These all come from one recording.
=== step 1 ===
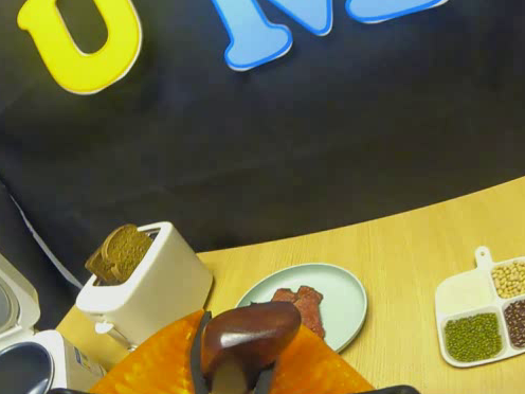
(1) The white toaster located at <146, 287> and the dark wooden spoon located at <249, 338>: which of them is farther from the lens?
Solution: the white toaster
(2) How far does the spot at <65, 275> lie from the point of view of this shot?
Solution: 96.2 centimetres
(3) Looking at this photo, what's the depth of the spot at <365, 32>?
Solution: 36.9 centimetres
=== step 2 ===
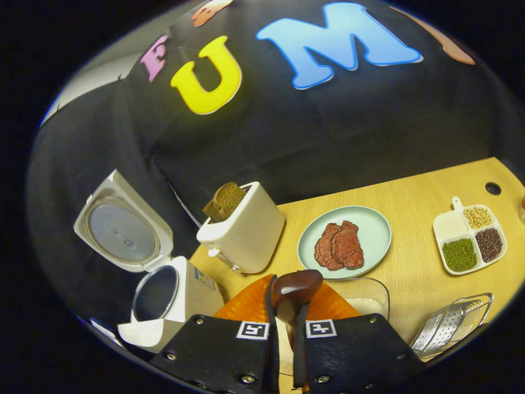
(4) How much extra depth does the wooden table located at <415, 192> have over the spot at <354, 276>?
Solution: 5.0 centimetres
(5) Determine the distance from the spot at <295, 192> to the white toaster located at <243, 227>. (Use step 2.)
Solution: 23.2 centimetres
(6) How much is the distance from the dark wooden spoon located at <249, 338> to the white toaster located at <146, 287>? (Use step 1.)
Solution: 39.3 centimetres
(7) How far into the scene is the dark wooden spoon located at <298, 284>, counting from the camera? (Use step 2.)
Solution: 8.4 centimetres
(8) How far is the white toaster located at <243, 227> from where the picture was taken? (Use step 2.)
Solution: 36.3 centimetres
